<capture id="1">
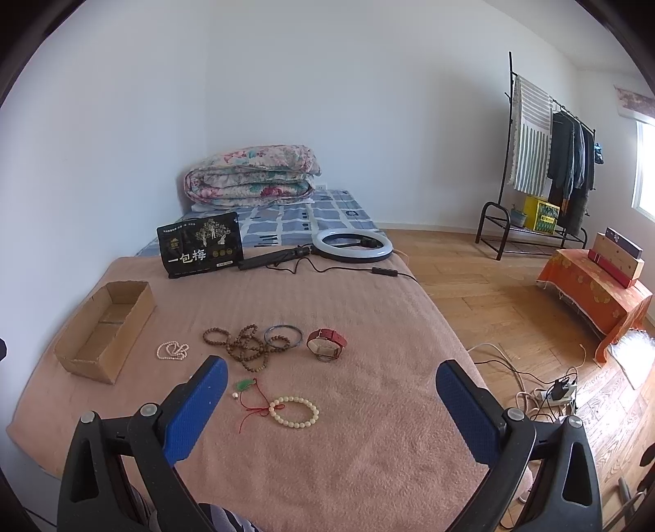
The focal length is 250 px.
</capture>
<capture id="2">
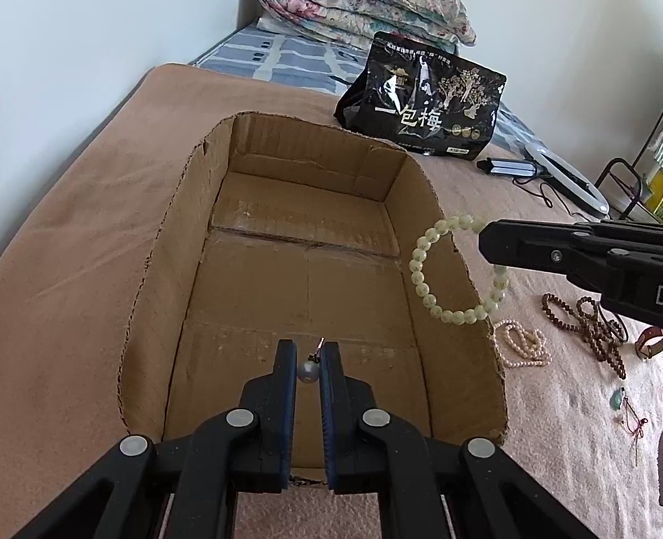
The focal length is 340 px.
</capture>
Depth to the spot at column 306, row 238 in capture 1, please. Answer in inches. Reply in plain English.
Somewhere near 34.8 inches.
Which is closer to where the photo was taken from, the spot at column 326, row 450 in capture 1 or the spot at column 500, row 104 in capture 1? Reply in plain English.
Closer: the spot at column 326, row 450 in capture 1
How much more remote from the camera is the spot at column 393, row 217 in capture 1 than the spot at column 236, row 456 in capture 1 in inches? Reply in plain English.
Approximately 65.5 inches.
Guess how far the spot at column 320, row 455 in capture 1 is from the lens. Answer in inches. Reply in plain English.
About 10.4 inches from the camera.
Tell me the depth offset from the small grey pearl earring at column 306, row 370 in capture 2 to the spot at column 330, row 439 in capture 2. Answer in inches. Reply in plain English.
I'd say -1.7 inches.
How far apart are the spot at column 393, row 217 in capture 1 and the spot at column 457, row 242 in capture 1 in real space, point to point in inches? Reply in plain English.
approx 22.1 inches
